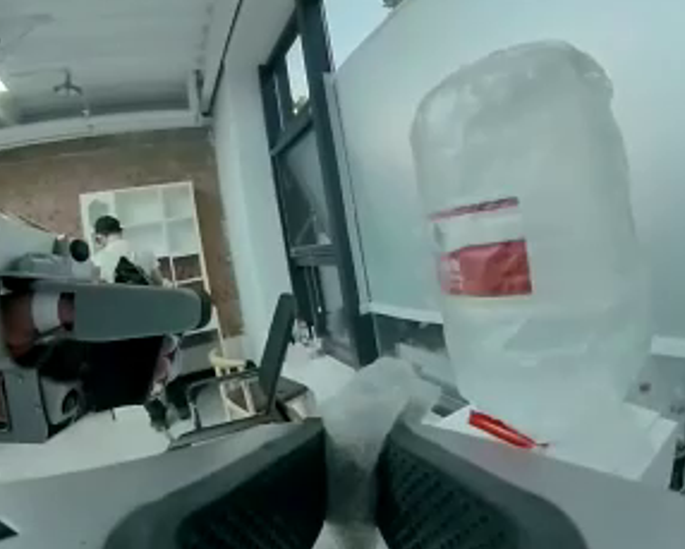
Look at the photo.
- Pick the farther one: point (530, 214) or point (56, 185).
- Point (56, 185), by depth.
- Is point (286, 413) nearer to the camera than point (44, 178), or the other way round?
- I'd say point (286, 413).
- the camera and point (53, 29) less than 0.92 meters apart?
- No.
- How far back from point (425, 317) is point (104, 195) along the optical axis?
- by 1.39 meters
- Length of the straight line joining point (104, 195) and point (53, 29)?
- 1.50 meters or so.
